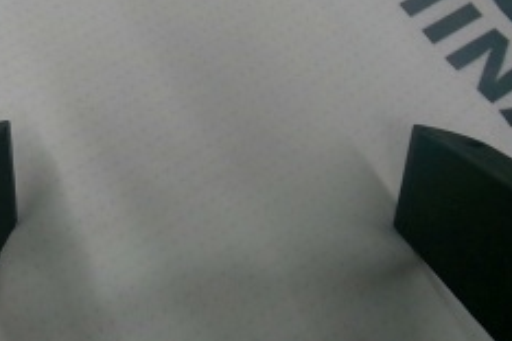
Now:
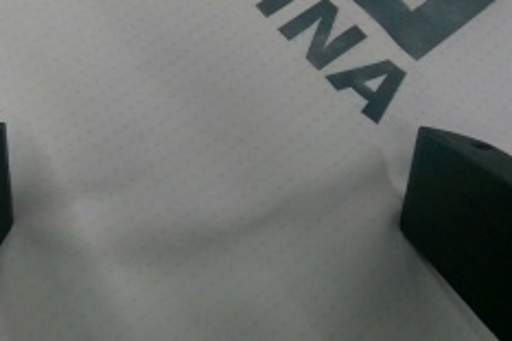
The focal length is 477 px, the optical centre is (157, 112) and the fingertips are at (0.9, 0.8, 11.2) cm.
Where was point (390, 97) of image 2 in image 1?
out of view
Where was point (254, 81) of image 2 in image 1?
[424, 111]
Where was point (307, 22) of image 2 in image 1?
[476, 53]
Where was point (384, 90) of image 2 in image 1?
out of view
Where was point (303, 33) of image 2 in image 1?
[472, 64]
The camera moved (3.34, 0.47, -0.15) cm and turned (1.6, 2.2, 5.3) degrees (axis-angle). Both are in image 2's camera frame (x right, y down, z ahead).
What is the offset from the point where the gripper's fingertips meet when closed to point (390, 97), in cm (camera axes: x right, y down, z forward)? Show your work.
In image 1: out of view, so can't triangulate
Estimated depth ≈ 11.9 cm
Right of the camera = (x − centre x) × depth / focal length = (390 − 157) × 11.9 / 477 = 5.8 cm
Down from the camera = (y − centre y) × depth / focal length = (97 − 112) × 11.9 / 477 = -0.4 cm
Offset = (right, down, depth) − fingertips = (5.8, -0.4, 11.9) − (0.9, 0.8, 11.2) = (4.9, -1.2, 0.7) cm
Between the fingers? maybe
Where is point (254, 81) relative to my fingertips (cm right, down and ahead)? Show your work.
In image 1: (424, 111)
Lens distortion: small
Corrected for the turn = (424, 111) rotated by (-1.6, -2.2, -5.3) degrees = (400, 101)
Disparity in x = 400 − 254 = 146 px
Pixels from centre = 400 − 157 = 243 px
Depth = (focal length × move right − pixels from centre × move ahead) / disparity = (477 × 3.34 − 243 × (-0.15)) / 146 = (1593.18 − (-36.45)) / 146 = 1629.63 / 146 = 11.2 cm
Right of the camera = (x − centre x) × depth / focal length = (254 − 157) × 11.2 / 477 = 2.3 cm
Down from the camera = (y − centre y) × depth / focal length = (81 − 112) × 11.2 / 477 = -0.7 cm
Offset = (right, down, depth) − fingertips = (2.3, -0.7, 11.2) − (0.9, 0.8, 11.2) = (1.4, -1.5, 0.0) cm
Between the fingers? maybe
